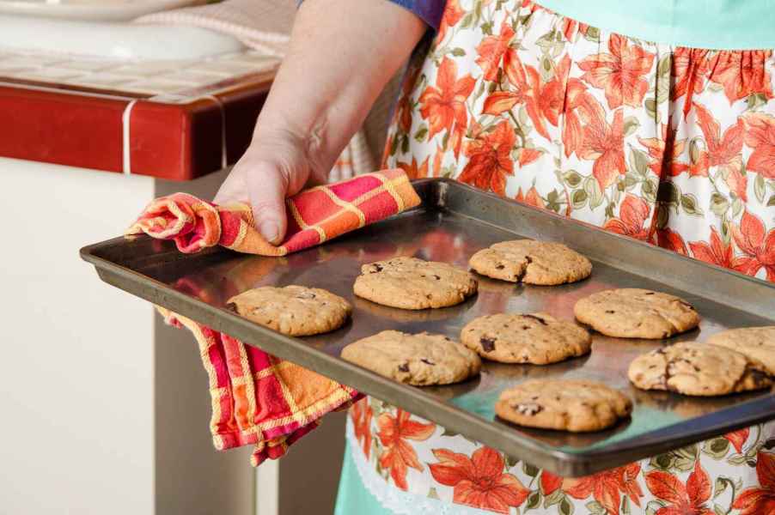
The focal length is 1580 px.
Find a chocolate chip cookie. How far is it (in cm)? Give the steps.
Location: (414, 358)
Opposite edges: (342, 349), (479, 365)
Span in the image = sqrt((479 - 342)**2 + (365 - 349)**2) = 138 px
Physical span ~ 7.8 cm
Distance from the camera = focal length * physical span / span in the image = 1580 * 7.8 / 138 = 89.3 cm
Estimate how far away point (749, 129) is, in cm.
100.3
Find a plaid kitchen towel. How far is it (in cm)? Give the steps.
Location: (300, 213)
Opposite edges: (125, 233), (418, 197)
Span in the image = sqrt((418 - 125)**2 + (233 - 197)**2) = 295 px
Physical span ~ 19.8 cm
Distance from the camera = focal length * physical span / span in the image = 1580 * 19.8 / 295 = 106.0 cm
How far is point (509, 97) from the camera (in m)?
1.108
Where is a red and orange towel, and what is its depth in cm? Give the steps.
Location: (253, 371)
Opposite edges: (253, 463), (294, 196)
Span in the image = sqrt((294 - 253)**2 + (463 - 196)**2) = 270 px
Physical span ~ 17.2 cm
Distance from the camera = focal length * physical span / span in the image = 1580 * 17.2 / 270 = 100.7 cm
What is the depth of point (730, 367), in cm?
87.0
